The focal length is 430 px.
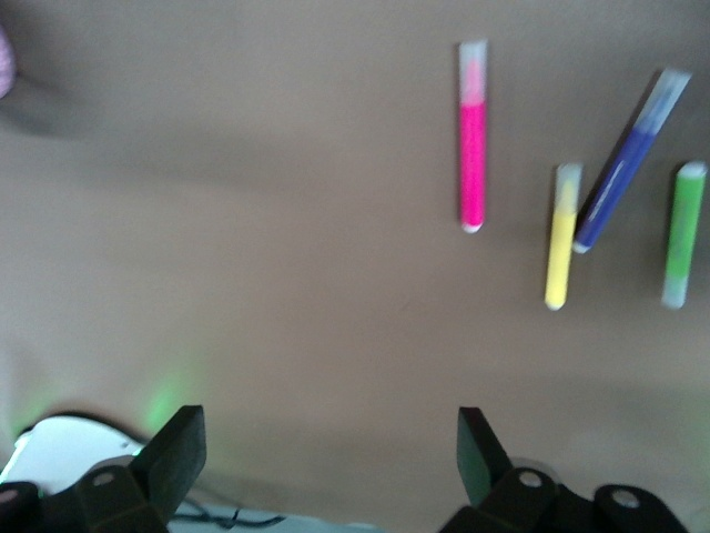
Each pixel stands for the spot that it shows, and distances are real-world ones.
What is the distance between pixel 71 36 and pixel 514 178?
0.311 meters

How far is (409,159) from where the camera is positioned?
0.309 metres

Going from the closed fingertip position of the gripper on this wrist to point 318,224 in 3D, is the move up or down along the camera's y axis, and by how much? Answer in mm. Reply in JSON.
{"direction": "up", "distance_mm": 100}

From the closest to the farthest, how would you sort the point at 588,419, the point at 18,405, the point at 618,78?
the point at 618,78 < the point at 588,419 < the point at 18,405

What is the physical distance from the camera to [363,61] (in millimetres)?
270

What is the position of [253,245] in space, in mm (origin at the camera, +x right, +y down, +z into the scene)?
(-89, -22, 368)

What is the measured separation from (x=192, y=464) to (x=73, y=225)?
0.314 metres

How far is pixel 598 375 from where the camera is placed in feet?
1.433

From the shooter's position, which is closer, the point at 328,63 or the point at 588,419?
the point at 328,63

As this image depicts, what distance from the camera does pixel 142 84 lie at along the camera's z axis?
0.289 m

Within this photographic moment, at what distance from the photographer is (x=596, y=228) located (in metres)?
0.319

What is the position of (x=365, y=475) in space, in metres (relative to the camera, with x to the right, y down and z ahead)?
(0.010, 0.290, 0.606)

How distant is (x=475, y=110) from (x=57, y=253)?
1.244 ft

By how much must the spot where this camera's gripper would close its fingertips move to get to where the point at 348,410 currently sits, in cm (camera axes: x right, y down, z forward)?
(-0.1, 10.2, 34.3)

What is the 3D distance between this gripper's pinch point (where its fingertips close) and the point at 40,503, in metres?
0.091

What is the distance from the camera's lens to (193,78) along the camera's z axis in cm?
28.4

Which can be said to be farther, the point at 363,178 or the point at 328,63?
the point at 363,178

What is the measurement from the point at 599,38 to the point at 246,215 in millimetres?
269

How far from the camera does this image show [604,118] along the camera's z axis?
0.280 m

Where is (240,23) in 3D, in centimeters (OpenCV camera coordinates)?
(-7.2, -15.2, 26.2)

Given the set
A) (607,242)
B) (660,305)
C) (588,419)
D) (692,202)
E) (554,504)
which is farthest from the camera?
(588,419)

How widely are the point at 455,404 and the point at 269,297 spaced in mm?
245

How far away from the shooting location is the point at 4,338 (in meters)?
0.473

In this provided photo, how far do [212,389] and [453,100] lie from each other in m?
0.407

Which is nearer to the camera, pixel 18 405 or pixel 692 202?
pixel 692 202

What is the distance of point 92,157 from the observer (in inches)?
12.82

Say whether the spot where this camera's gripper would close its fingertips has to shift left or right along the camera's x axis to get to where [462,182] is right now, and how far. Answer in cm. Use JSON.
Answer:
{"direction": "right", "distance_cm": 8.7}
